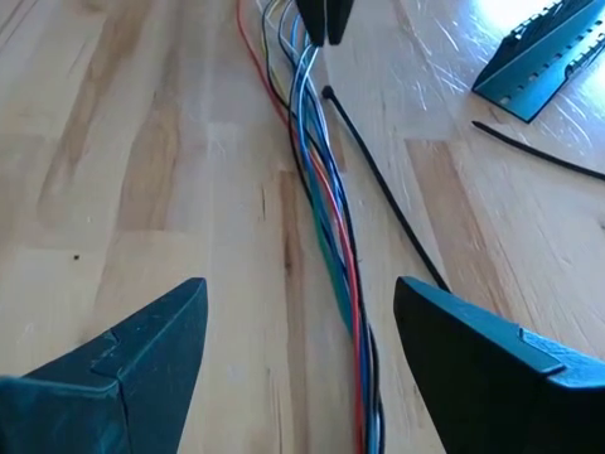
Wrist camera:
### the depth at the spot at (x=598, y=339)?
Approx. 0.22 metres

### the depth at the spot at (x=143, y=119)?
Approx. 0.26 metres

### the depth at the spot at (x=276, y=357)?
Approx. 0.18 metres

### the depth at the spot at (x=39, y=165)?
Approx. 0.22 metres

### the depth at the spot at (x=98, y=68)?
Approx. 0.28 metres

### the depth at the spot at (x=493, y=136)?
Approx. 0.30 metres

